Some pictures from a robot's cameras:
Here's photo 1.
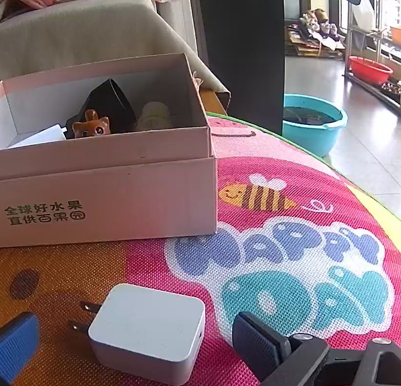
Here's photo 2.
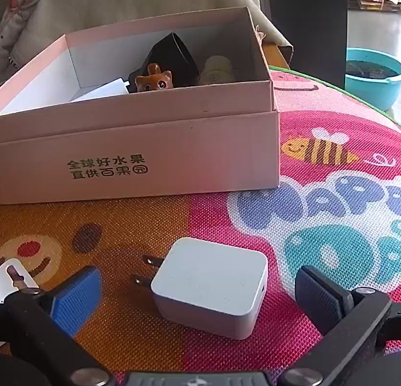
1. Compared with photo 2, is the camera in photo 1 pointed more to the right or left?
Right.
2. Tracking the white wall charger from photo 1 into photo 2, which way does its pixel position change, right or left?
Right.
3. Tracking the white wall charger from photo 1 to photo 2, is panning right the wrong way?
No.
